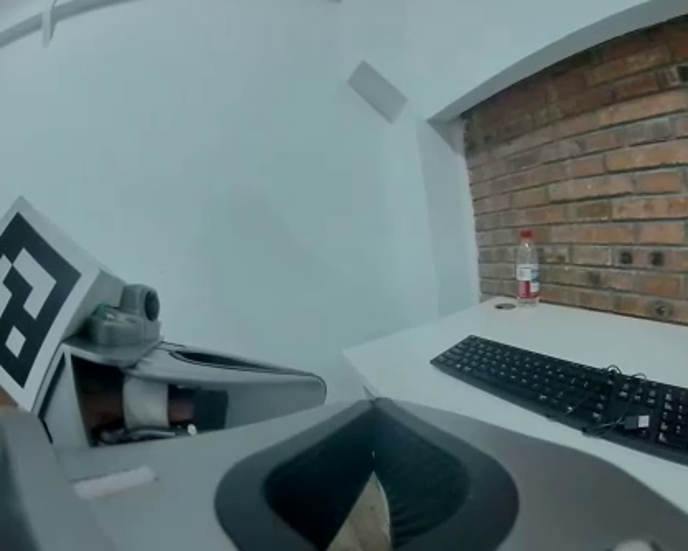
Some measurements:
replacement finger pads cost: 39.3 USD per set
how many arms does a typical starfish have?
A typical starfish has five arms, though some species have many more.
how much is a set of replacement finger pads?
39.3 USD
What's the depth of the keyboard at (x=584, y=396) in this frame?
21.4 cm.
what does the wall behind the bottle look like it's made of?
Brick with mortar
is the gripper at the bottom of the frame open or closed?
Looks closed, tips meeting
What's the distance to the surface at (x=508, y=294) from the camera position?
73.9 cm from the camera.
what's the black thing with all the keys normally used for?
It's used for typing text and commands into a computer.
